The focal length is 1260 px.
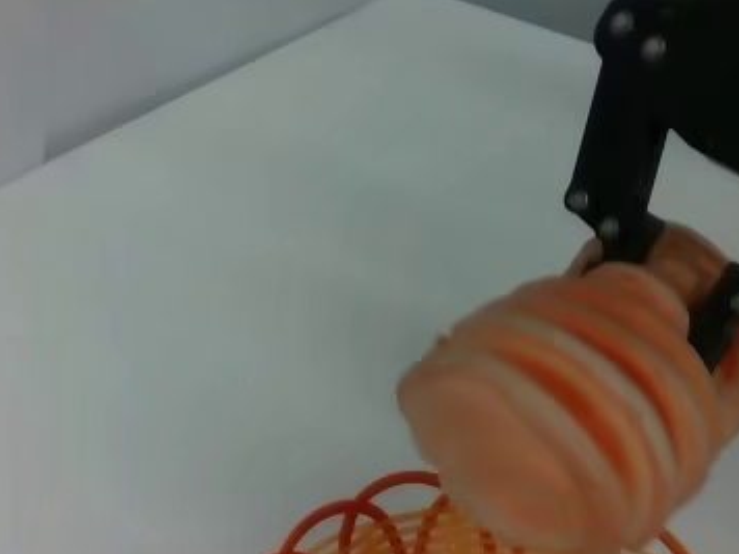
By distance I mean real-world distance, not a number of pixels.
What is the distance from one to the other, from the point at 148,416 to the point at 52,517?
6.3 cm

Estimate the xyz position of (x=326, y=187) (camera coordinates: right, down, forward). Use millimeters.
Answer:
(-21, -45, 635)

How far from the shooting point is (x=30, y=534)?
1.327 feet

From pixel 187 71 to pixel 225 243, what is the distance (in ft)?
0.48

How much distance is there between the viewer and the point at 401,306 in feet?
1.82

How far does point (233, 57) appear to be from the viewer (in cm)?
71.8

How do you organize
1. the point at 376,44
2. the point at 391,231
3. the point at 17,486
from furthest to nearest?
the point at 376,44 → the point at 391,231 → the point at 17,486

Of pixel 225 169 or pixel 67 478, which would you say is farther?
pixel 225 169

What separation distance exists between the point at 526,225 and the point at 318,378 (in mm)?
180

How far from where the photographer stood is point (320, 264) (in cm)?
57.3

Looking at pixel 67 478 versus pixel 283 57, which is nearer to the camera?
pixel 67 478

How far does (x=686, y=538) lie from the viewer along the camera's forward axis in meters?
0.46

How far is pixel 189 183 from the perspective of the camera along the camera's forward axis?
2.018 ft

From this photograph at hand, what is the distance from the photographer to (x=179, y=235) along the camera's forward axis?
1.879 feet

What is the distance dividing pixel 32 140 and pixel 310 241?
0.448ft

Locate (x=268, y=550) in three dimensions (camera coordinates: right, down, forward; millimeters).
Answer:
(-33, 92, 418)

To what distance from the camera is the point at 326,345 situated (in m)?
0.52

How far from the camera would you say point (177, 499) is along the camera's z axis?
429 millimetres

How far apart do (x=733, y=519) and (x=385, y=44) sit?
0.43 meters

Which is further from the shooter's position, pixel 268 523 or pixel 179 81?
pixel 179 81

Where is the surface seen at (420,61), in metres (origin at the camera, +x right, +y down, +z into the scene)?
(0.031, -0.134, 0.798)

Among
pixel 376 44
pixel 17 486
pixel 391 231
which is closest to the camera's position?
pixel 17 486

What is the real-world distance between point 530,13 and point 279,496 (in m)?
0.57
